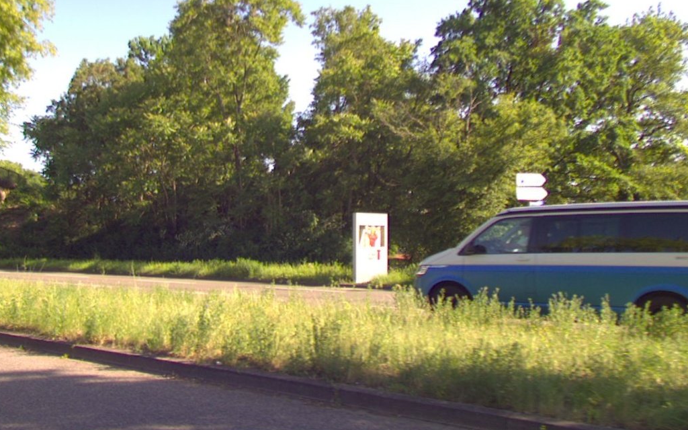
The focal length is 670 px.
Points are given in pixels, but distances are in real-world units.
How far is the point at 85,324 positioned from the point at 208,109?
3286 centimetres

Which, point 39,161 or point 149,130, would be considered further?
point 39,161

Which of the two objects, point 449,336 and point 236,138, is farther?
point 236,138

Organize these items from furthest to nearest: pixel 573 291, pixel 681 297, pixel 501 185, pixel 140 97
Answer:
pixel 140 97
pixel 501 185
pixel 573 291
pixel 681 297

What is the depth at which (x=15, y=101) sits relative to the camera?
61.7 ft

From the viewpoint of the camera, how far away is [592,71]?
35.2 metres

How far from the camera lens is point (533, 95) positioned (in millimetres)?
33810

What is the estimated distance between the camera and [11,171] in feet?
52.7

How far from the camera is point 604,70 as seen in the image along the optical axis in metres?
35.2

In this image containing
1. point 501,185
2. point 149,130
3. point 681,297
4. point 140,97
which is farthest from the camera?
point 140,97

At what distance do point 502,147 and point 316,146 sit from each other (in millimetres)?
8860

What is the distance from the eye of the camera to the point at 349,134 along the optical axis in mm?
29771

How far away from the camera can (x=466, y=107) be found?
31600 mm

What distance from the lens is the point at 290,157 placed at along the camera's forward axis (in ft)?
121

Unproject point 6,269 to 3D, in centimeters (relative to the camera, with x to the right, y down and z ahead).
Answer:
(-1882, 294, 3484)

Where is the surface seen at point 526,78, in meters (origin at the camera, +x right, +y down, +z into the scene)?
(8.93, -6.70, 36.29)

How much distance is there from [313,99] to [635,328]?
32.3 meters

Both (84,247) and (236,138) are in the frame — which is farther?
(84,247)

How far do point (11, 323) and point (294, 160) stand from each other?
924 inches

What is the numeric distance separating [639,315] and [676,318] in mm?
416

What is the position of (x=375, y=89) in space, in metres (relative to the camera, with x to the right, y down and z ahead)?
(1.39, -5.93, 33.64)

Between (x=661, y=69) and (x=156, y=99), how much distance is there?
27648 millimetres

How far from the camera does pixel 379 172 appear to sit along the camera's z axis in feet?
124
